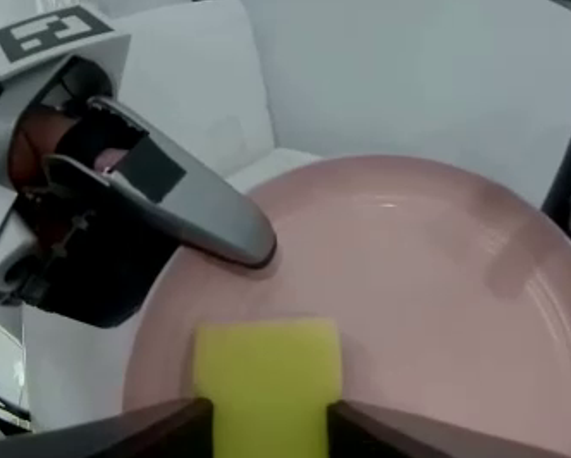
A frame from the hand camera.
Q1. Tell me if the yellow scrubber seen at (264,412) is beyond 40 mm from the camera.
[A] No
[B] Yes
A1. B

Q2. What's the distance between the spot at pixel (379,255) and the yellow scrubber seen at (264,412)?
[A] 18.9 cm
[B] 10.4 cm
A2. B

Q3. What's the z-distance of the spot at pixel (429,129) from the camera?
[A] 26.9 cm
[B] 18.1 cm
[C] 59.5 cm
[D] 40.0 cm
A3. A

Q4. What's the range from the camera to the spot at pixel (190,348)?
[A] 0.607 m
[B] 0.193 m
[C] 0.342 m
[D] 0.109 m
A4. D

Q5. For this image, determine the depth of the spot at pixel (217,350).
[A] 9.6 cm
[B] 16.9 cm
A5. A

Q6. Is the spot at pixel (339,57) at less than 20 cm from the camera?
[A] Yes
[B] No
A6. B

